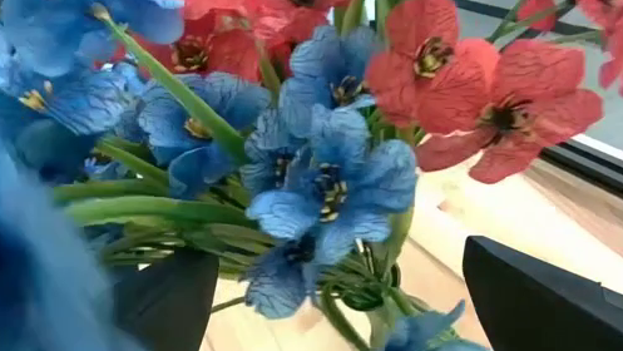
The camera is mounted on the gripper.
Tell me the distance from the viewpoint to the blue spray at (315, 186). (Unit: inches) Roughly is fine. 3 inches
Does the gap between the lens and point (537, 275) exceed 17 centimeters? No
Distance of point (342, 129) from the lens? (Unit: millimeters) 83 millimeters
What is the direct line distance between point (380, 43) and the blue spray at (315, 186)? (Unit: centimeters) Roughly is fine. 3 centimeters
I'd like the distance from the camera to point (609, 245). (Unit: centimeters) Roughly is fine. 30 centimeters
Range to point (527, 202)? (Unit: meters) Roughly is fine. 0.35 meters
